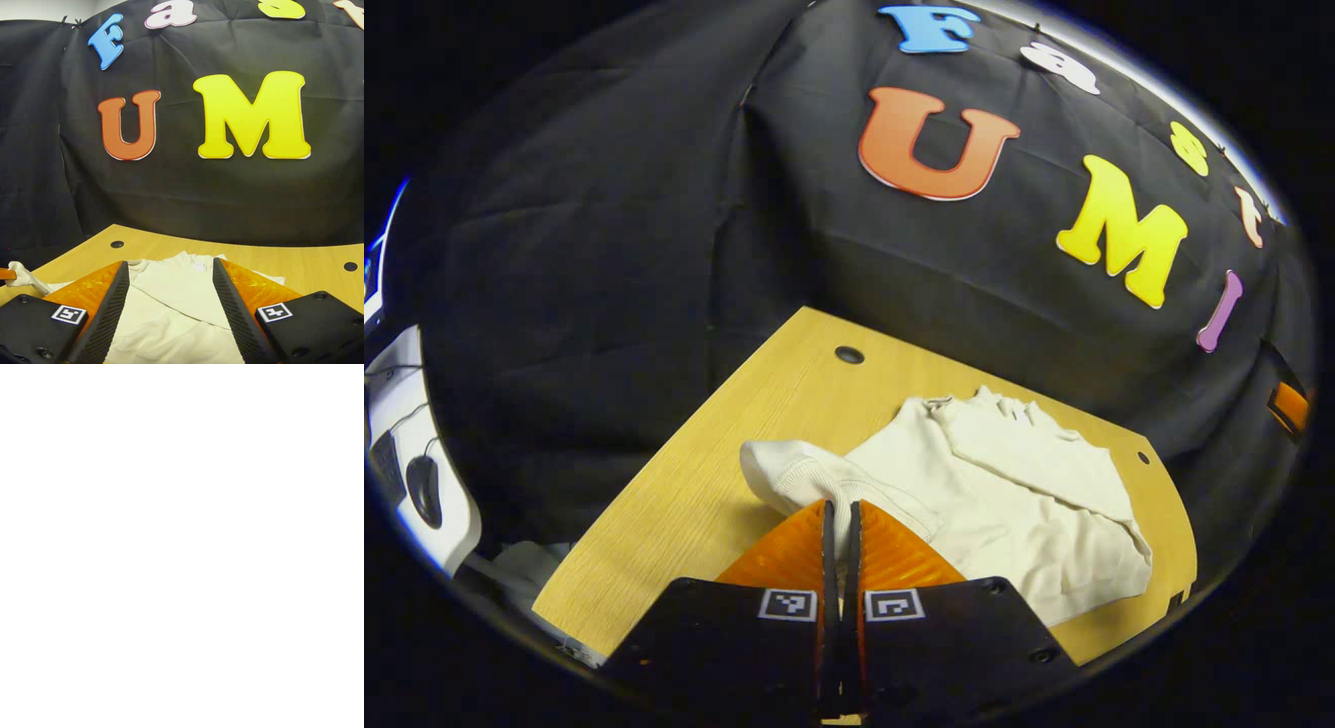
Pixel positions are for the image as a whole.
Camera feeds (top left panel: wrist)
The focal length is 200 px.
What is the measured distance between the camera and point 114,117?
2.570 ft

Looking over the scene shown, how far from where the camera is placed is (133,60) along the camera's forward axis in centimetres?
68.0

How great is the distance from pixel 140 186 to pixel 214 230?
0.36m

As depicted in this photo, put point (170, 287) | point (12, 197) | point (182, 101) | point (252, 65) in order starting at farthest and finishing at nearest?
1. point (12, 197)
2. point (182, 101)
3. point (252, 65)
4. point (170, 287)

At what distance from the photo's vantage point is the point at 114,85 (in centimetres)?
74.5

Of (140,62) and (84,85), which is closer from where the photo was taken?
(140,62)

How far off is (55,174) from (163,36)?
0.93m

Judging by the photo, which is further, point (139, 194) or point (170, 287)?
point (139, 194)

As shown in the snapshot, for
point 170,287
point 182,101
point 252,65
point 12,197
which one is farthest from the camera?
point 12,197

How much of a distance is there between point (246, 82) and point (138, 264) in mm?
765

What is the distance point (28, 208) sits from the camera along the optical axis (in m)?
0.81

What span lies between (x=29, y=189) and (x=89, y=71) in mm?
756

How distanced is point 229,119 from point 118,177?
54.1 cm

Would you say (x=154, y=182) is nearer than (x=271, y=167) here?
No

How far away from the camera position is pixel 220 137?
0.64 meters

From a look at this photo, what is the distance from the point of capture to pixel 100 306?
0.263 ft

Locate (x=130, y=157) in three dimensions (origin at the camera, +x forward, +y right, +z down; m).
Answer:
(0.799, -0.212, -0.114)

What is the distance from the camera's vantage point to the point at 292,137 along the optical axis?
1.772ft

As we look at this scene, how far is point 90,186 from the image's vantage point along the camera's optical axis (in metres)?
0.93

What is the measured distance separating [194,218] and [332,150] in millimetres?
571

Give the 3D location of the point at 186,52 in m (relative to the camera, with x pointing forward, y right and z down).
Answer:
(0.600, 0.024, -0.552)

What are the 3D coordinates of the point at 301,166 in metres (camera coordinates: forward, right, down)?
(0.550, 0.385, -0.049)

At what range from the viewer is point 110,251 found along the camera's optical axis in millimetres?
684
